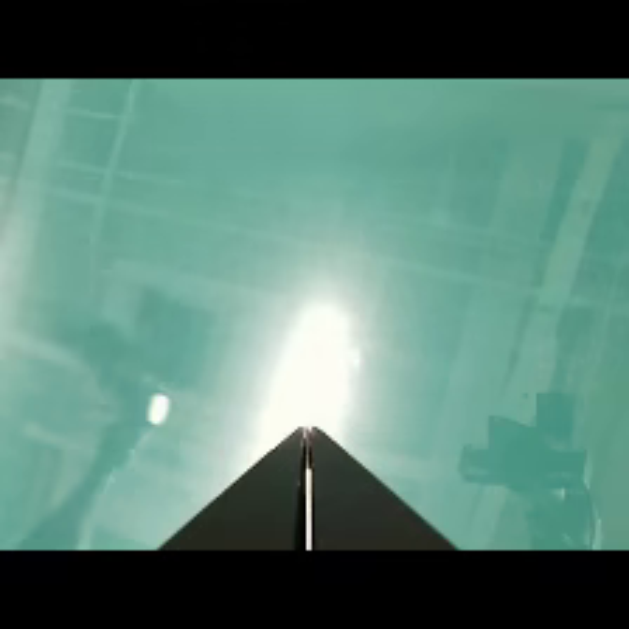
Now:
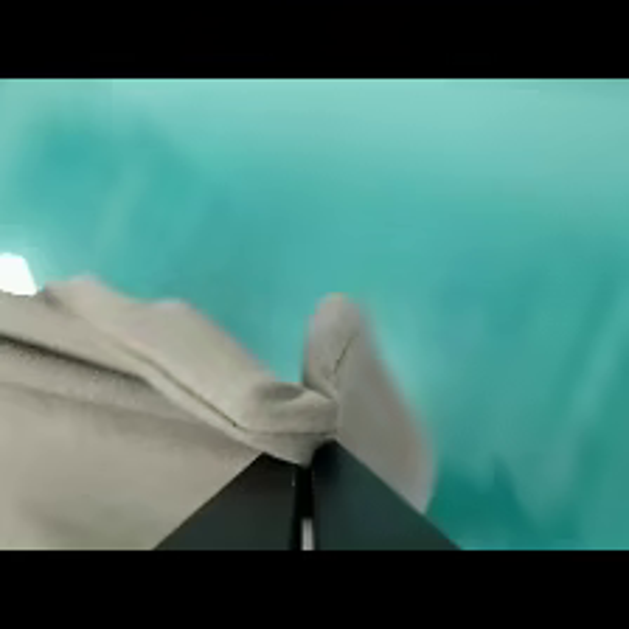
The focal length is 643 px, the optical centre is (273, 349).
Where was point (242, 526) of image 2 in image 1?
on the gripper
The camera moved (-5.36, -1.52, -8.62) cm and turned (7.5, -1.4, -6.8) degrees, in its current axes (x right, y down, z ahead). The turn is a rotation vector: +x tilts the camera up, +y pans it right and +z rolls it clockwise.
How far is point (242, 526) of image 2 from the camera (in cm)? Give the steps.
Same point in image 1: it moves with the camera, so can't triangulate
Depth ≈ 11.2 cm
